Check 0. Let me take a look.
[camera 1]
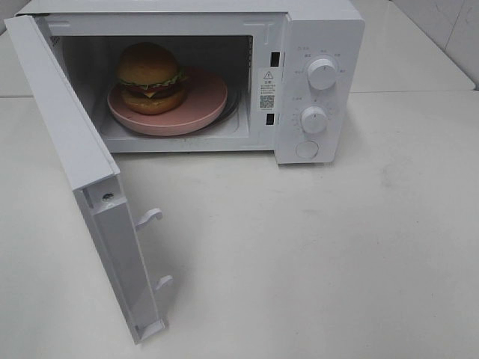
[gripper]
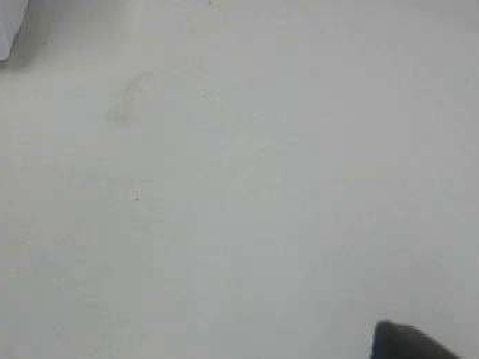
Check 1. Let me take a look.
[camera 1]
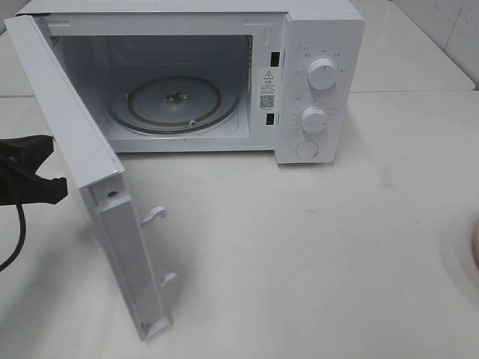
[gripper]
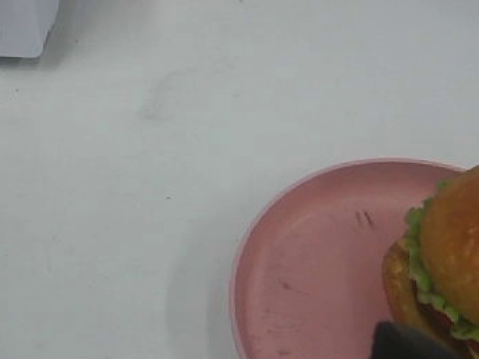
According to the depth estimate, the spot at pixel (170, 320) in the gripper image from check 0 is 39.2 cm from the camera.
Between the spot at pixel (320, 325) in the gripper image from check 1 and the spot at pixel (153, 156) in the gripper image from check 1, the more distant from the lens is the spot at pixel (153, 156) in the gripper image from check 1.
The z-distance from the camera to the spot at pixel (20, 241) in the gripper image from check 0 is 41.6 cm.
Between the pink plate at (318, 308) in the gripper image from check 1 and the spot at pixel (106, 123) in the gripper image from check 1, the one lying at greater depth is the spot at pixel (106, 123) in the gripper image from check 1.
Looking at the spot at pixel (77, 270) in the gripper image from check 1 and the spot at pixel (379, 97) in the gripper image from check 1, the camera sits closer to the spot at pixel (77, 270) in the gripper image from check 1.
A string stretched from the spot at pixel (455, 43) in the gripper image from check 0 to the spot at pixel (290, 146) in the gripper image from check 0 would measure 18.7 cm.
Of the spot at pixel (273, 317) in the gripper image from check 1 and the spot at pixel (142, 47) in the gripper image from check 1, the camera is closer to the spot at pixel (273, 317) in the gripper image from check 1.
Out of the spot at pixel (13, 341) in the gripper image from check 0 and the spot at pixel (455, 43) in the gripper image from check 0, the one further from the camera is the spot at pixel (455, 43) in the gripper image from check 0.
